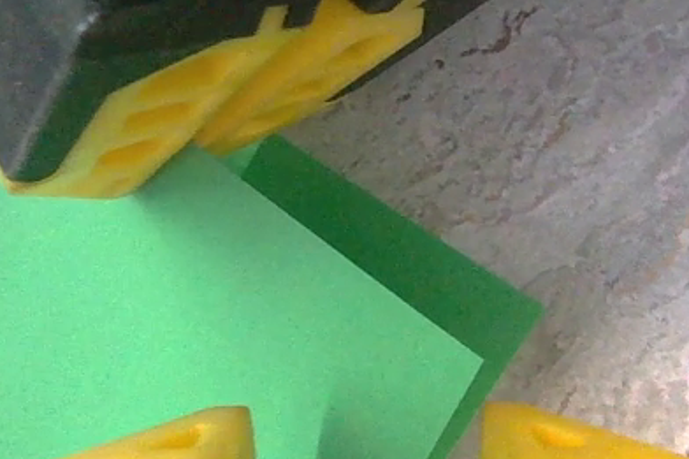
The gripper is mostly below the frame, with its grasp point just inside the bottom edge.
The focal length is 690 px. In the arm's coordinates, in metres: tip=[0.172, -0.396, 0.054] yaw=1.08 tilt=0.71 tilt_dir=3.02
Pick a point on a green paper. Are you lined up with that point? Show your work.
Green paper: at (46, 331)
Going straight down, the gripper lands at: (371, 439)
Error right in the picture ≈ -0.067 m
Error up in the picture ≈ 0.014 m
Picture right, in the arm's axes = (cos(yaw), sin(yaw)) = (cos(1.08), sin(1.08)) = (0.471, 0.882)
Picture up, in the arm's axes = (-sin(yaw), cos(yaw)) = (-0.882, 0.471)
Move = error right · picture right + error up · picture up = -0.067 · (0.471, 0.882) + 0.014 · (-0.882, 0.471) = (-0.044, -0.052) m
Goal = tip + move = (0.172, -0.396) + (-0.044, -0.052) = (0.128, -0.448) m
Length of the move = √((-0.044)² + (-0.052)²) = 0.068 m
Lined up (within 0.02 m)? 0.068 ≥ 0.02, so no
